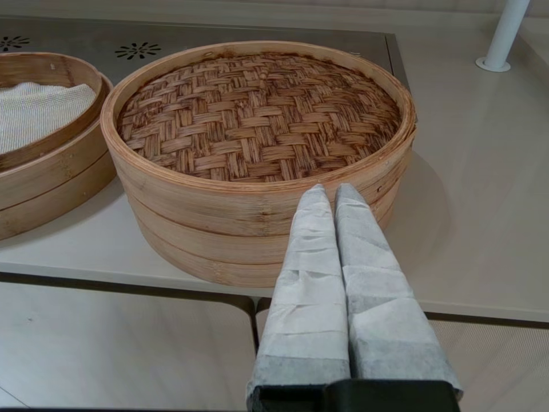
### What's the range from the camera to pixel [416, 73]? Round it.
25 inches

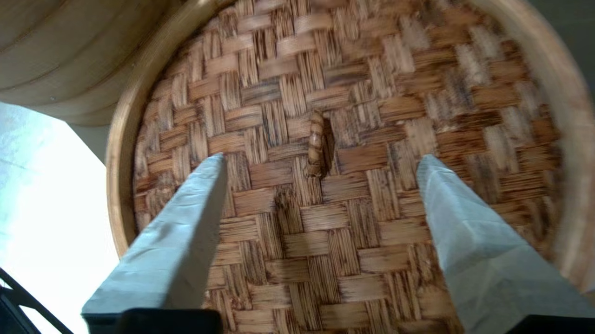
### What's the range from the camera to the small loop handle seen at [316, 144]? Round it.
6 inches

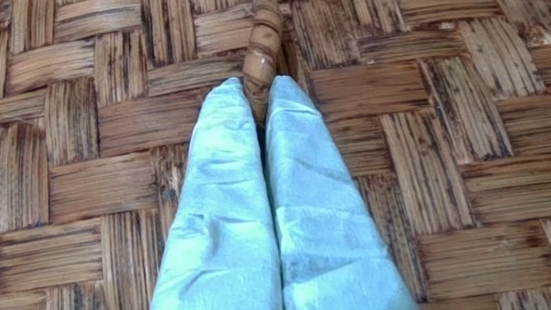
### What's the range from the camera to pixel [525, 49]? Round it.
7 inches

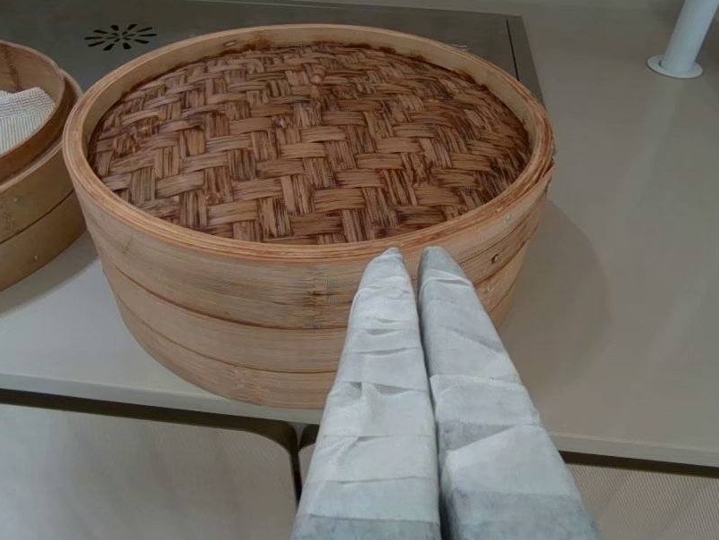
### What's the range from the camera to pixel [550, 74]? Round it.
26 inches

